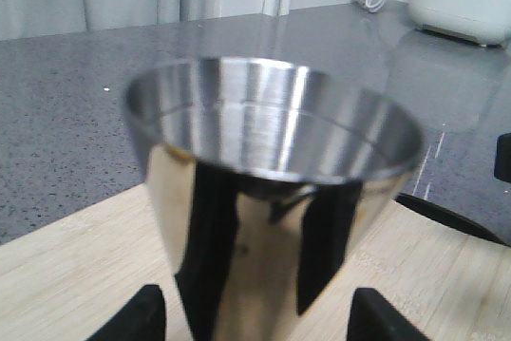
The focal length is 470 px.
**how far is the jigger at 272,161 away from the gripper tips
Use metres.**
About 0.047 metres.

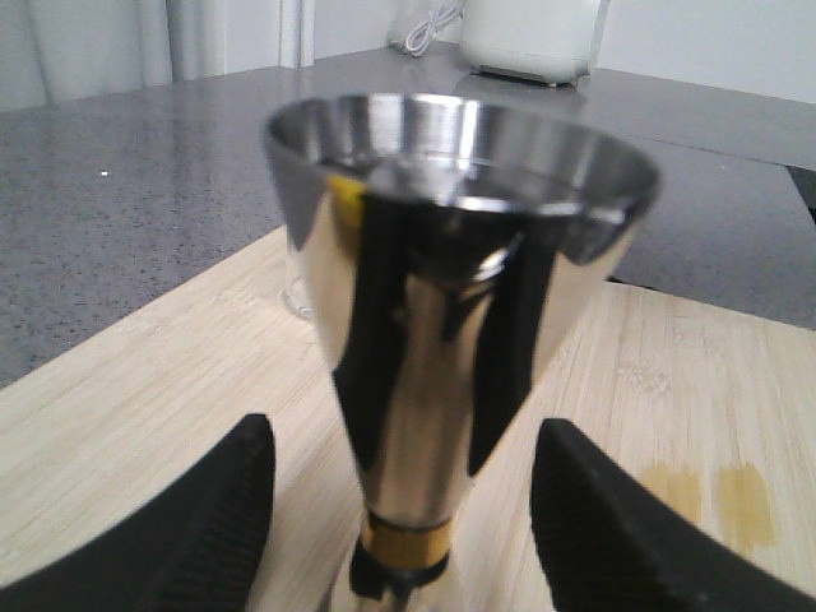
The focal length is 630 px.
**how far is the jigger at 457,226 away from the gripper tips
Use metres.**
About 0.070 metres.

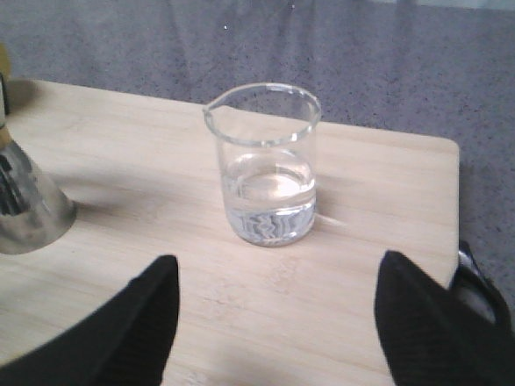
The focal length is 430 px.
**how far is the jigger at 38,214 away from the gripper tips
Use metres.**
About 0.142 metres.

